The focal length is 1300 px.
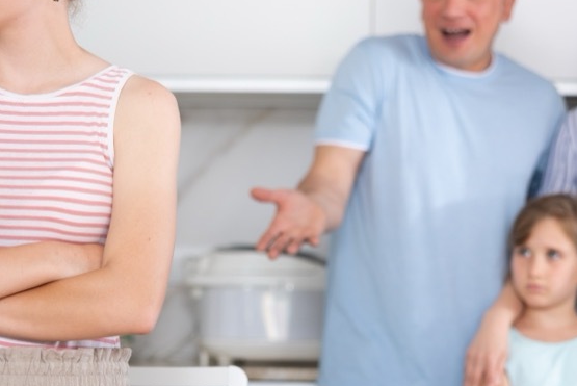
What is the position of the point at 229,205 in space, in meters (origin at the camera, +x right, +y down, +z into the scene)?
(-0.14, 0.03, 2.97)

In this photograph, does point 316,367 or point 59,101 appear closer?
point 59,101

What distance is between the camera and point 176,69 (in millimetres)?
2684

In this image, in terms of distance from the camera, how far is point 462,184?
2.27 m

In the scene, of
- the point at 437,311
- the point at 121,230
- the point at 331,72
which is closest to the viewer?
the point at 121,230

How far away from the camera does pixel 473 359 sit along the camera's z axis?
207 centimetres

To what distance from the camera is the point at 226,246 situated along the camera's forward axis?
2.92 m

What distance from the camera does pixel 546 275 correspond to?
2.06 meters

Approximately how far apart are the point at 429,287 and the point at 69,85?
3.78 feet

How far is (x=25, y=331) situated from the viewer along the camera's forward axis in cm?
114

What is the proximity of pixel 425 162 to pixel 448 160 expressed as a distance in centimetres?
4

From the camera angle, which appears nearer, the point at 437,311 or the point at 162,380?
the point at 162,380

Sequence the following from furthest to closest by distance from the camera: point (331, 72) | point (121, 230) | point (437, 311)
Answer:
point (331, 72), point (437, 311), point (121, 230)

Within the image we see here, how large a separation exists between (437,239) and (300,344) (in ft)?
1.27

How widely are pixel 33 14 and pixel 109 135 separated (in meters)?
0.14

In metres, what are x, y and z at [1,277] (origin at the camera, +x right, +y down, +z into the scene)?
(-0.25, 0.07, 1.14)

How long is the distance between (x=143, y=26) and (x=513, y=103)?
2.66 ft

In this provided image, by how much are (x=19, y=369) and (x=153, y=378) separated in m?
0.23

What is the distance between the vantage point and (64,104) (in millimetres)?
1203

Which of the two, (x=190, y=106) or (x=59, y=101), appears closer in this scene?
(x=59, y=101)

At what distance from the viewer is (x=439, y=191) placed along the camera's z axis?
2263mm

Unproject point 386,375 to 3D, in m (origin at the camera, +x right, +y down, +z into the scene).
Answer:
(0.17, 0.31, 2.22)

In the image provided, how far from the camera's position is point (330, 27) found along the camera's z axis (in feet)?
8.74
